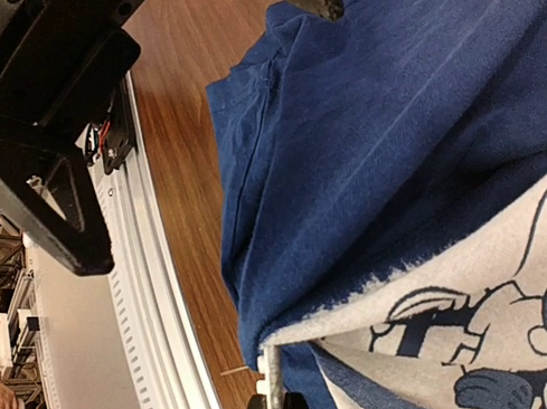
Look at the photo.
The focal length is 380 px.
Judging by depth only, is point x=241, y=28 nearer to the viewer than point x=41, y=335? (Y/N) Y
More than 200 millimetres between the camera and point x=58, y=16? (Y/N) N
How far back from the lens is point x=188, y=32 in millimetres? 370
